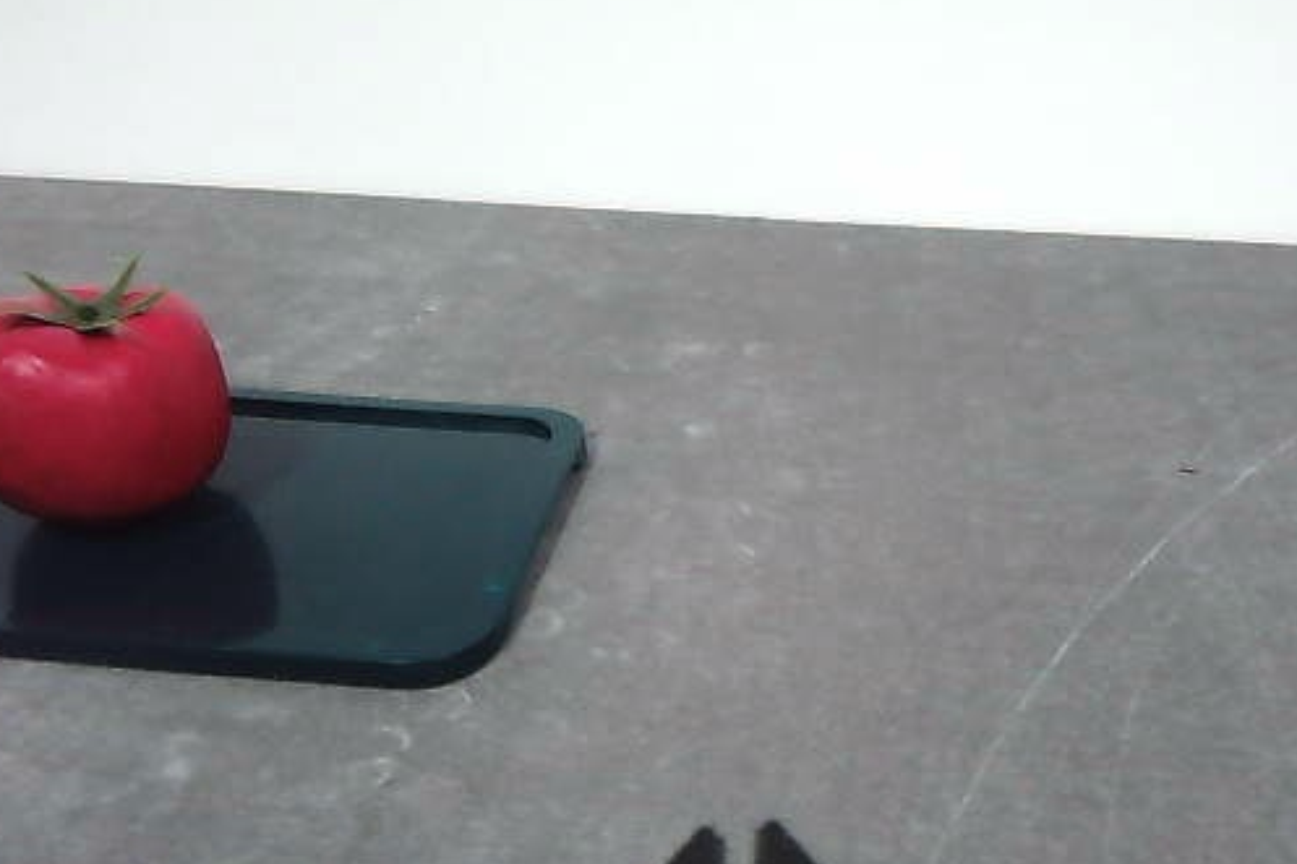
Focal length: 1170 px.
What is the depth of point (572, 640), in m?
0.34
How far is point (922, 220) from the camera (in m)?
0.68
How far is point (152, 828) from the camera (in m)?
0.28
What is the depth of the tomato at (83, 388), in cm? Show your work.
True size ≈ 7.1 cm
Opposite edges: (69, 290), (103, 520)
Size in pixels = √((103 − 69)² + (520 − 290)²) = 232 px
Distance from the camera = focal length × true size / size in pixels = 1170 × 7.1 / 232 = 35.8 cm
